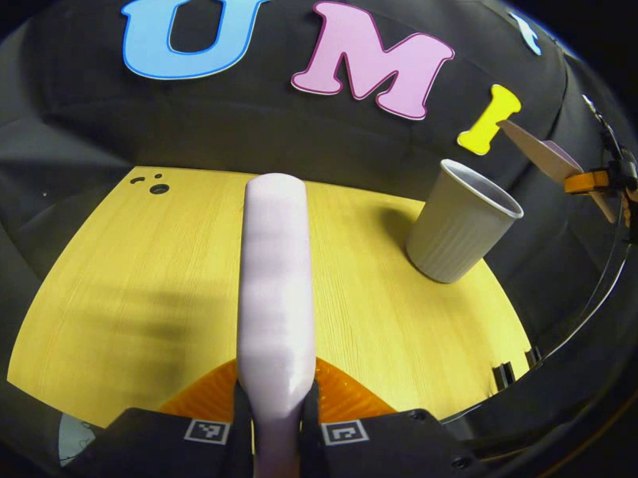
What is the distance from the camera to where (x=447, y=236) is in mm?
461

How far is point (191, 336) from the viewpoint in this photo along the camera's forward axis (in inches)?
11.75

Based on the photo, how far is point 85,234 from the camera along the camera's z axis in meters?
0.367

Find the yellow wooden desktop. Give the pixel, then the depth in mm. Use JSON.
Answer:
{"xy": [147, 295], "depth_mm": 322}

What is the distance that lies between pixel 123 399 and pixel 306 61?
2.443ft

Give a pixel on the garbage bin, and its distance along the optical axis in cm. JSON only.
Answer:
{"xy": [462, 220], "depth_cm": 41.8}

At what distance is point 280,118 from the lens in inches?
21.42

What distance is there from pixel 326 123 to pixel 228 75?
26.8cm

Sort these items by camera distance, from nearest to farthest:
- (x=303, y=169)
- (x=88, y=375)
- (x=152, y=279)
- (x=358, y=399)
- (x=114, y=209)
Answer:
(x=358, y=399) → (x=88, y=375) → (x=152, y=279) → (x=114, y=209) → (x=303, y=169)

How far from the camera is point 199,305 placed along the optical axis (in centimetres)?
34.3

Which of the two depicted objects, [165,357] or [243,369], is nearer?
[243,369]

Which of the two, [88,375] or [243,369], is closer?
[243,369]

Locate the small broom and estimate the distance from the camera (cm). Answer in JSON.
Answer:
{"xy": [275, 272], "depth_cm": 11.9}

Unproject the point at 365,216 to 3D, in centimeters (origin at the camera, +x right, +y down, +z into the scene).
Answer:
(12.5, -6.6, 66.1)

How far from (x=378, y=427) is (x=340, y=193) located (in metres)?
0.702

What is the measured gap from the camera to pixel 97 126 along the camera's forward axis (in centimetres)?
42.2

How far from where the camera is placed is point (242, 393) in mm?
91

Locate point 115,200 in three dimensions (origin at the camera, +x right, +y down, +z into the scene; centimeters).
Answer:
(-50.3, -11.8, 47.6)

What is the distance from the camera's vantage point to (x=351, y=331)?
1.244ft

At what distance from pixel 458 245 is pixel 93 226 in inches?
30.31
